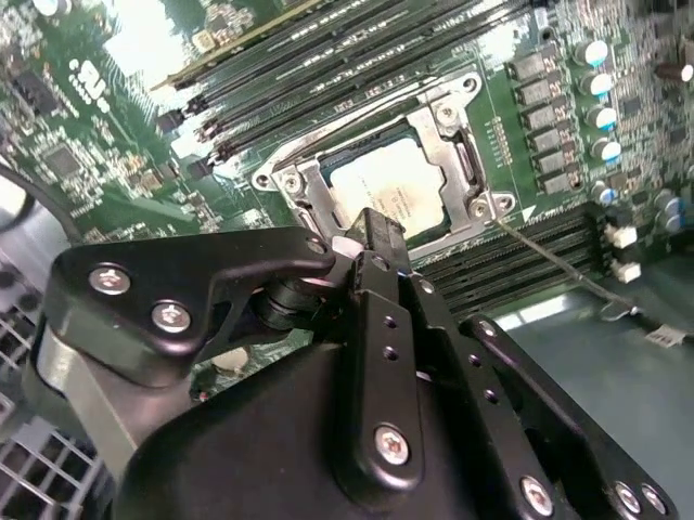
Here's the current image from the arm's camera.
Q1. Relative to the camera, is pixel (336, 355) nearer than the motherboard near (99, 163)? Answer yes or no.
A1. Yes.

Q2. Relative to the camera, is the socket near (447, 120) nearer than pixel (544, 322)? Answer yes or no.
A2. Yes.

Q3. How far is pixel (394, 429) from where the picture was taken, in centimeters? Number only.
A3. 6.5

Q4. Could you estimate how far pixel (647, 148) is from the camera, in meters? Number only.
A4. 0.185

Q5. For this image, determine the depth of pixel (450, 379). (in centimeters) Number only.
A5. 9.1

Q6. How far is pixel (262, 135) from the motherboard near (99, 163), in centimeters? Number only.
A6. 7.4

